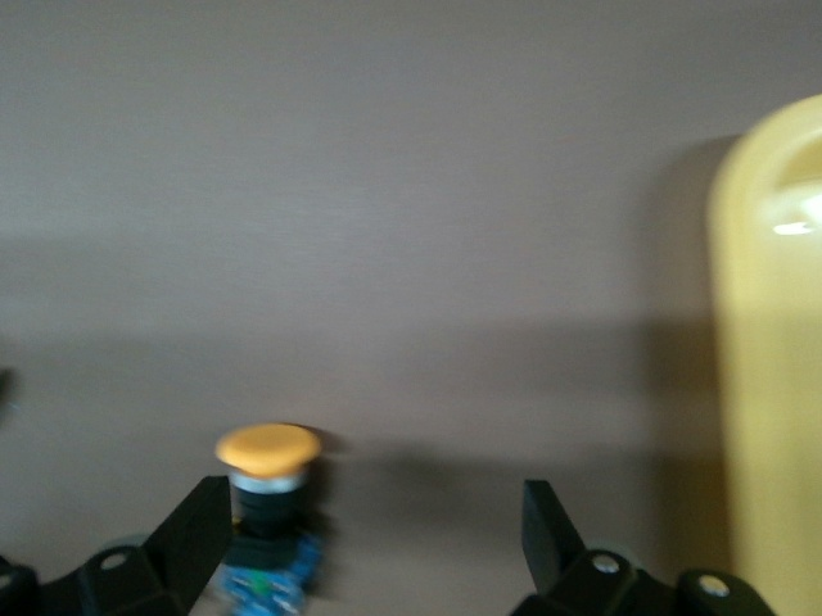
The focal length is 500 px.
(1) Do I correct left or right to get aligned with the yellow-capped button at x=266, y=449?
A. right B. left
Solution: B
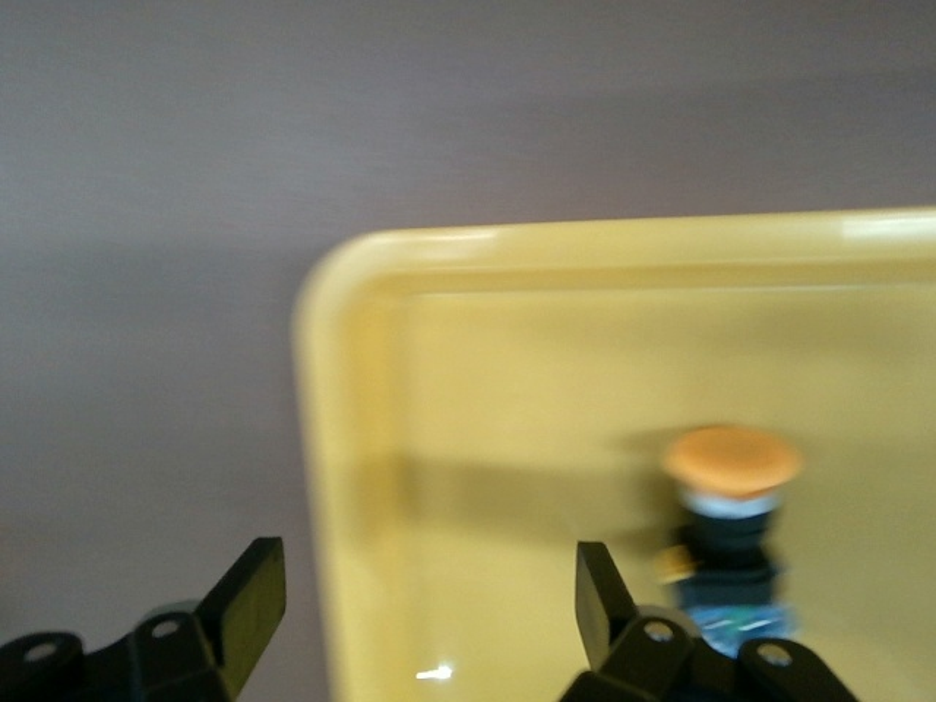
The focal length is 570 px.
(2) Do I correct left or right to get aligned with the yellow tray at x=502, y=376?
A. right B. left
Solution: A
